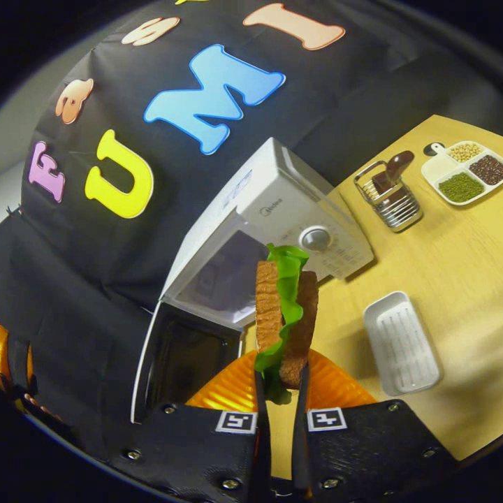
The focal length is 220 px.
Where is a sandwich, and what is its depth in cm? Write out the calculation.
Position in the image: (286, 292)
Opposite edges: (256, 323), (314, 324)
Size in the image = √((314 − 256)² + (324 − 323)²) = 58 px
Actual size ≈ 3.4 cm
Distance = focal length × actual size ÷ size in the image = 220 × 3.4 ÷ 58 = 12.9 cm
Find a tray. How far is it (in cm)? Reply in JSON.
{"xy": [398, 341], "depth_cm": 26.0}
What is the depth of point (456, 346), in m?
0.19
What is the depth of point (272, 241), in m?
0.33
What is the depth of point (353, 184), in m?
0.56
